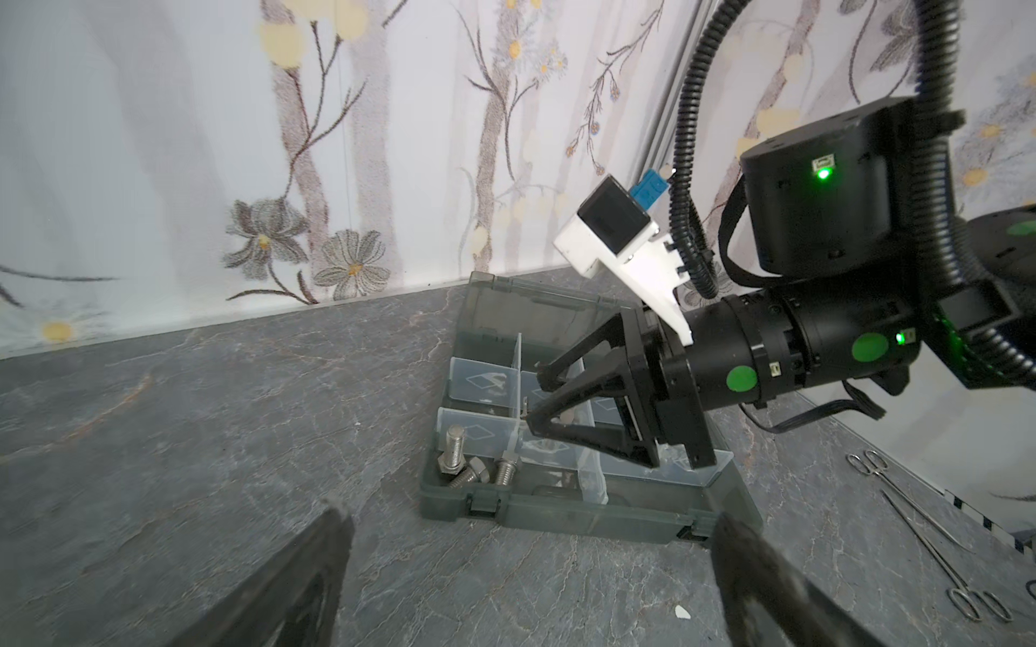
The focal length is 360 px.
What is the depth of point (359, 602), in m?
0.245
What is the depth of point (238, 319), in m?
0.431
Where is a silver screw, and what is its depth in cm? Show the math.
Pixel: (451, 459)
Opposite edges: (451, 426), (451, 474)
Span in the image = 474 − 426 = 48 px
True span ≈ 4.1 cm
Depth = focal length × true span / span in the image = 360 × 4.1 / 48 = 30.7 cm
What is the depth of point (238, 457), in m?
0.298
